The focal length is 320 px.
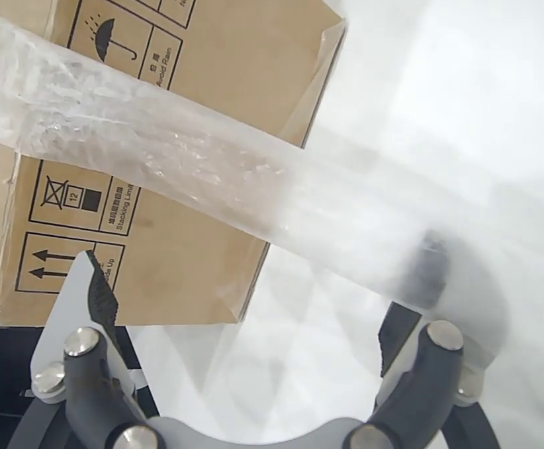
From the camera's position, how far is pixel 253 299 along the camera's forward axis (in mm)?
251

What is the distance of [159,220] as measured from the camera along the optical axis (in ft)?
0.607

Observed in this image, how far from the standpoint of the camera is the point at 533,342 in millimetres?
118

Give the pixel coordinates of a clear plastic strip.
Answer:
(132, 133)

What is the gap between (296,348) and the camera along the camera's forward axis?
210 mm

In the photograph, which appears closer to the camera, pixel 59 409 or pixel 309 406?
pixel 59 409

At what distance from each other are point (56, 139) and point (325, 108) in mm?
161

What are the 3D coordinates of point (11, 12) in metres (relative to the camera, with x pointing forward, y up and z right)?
(0.117, 0.084, -0.104)

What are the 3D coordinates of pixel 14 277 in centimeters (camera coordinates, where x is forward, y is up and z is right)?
(15.1, -2.6, -12.5)

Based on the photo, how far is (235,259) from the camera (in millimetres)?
228

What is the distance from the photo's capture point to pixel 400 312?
3.66 inches

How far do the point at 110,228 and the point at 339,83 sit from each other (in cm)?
16.9

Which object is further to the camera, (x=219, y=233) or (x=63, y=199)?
(x=219, y=233)

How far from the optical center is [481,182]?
0.139 metres

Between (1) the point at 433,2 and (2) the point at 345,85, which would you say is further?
(2) the point at 345,85

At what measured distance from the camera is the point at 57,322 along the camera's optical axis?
0.089m

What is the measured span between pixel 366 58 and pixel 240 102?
3.35 inches

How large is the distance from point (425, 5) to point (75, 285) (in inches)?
8.48
